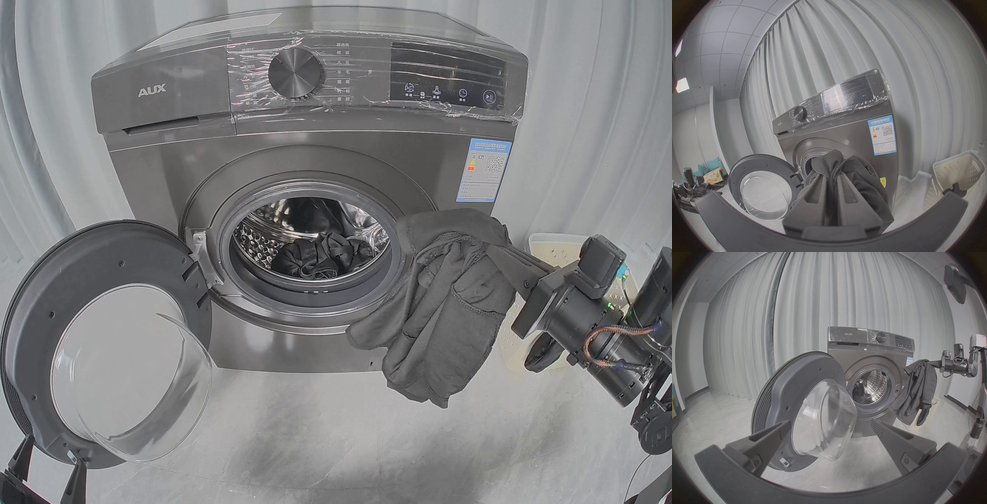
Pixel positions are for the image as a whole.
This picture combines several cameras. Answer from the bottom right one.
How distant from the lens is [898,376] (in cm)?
47.5

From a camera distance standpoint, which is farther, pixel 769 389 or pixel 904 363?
pixel 904 363

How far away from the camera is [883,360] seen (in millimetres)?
451

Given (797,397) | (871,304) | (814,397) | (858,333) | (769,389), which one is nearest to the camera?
(769,389)

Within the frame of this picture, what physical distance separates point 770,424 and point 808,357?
16.8 centimetres

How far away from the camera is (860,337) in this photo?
0.412 meters

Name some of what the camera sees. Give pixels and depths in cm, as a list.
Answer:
- open door (803, 406): 19.3 cm

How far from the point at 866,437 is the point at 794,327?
50.98 inches

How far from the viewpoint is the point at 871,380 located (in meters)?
0.795

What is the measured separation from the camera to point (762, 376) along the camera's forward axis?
3.101 ft

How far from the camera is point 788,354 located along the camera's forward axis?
0.868 meters

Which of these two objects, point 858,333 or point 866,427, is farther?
point 866,427

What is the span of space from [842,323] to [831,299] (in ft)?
0.936

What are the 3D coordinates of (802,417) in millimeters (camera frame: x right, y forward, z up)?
(-67, 191, -98)

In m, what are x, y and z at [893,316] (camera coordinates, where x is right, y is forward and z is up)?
(0.747, 0.702, 0.715)

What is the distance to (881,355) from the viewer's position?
434 mm

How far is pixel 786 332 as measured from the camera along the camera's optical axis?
805 mm

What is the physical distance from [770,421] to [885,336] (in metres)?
0.611
